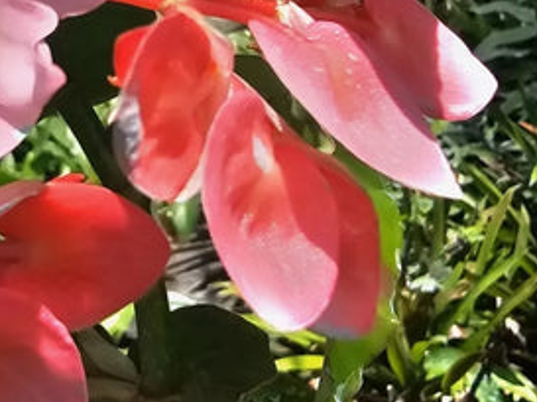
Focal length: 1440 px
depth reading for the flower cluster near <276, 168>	6.8 inches
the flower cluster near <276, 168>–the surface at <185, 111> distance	0.5 inches
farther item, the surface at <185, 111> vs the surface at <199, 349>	the surface at <199, 349>
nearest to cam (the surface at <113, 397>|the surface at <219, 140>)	the surface at <219, 140>
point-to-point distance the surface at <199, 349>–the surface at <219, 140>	3.7 inches
